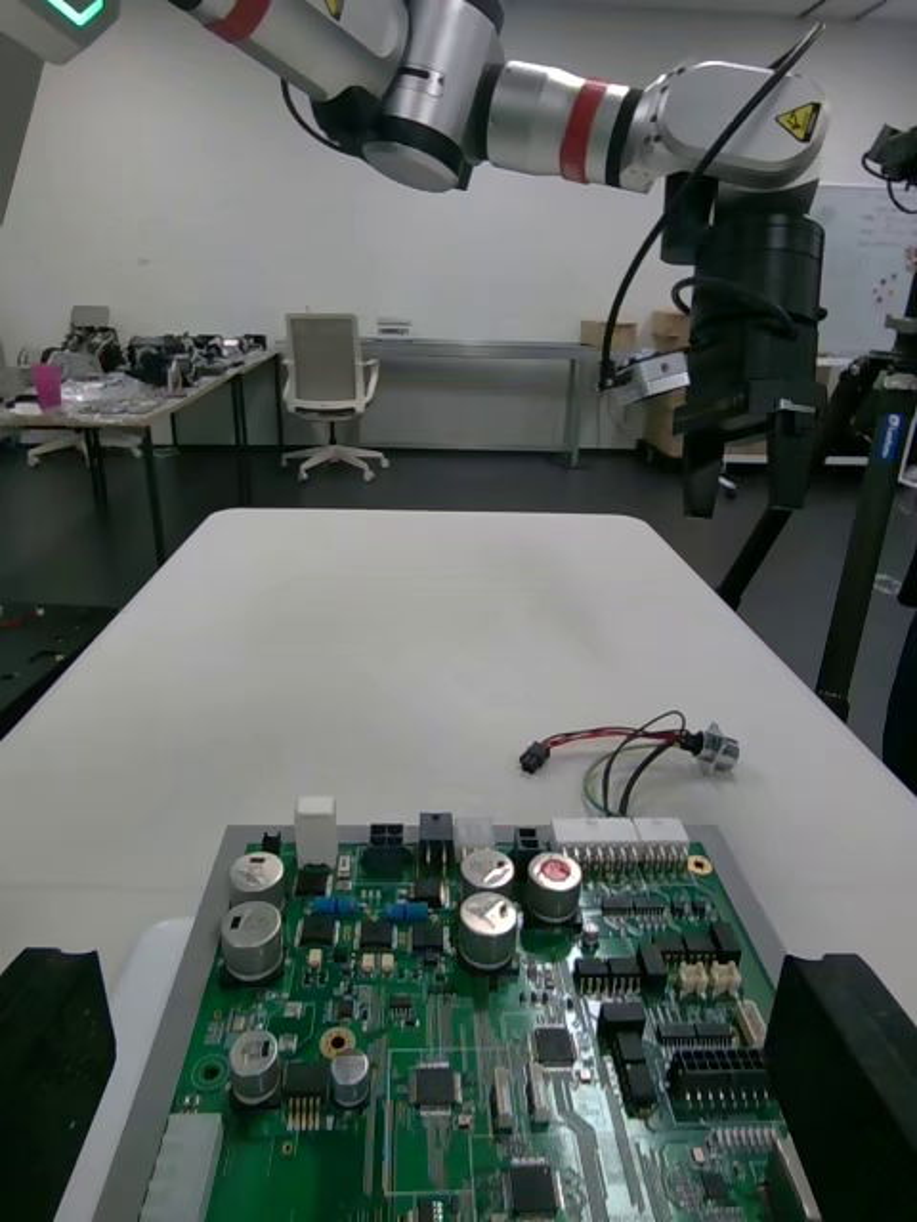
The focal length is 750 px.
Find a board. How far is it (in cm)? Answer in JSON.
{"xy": [415, 1142], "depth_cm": 18.4}
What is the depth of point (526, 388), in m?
4.996
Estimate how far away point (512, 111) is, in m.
0.558
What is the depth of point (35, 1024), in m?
0.084
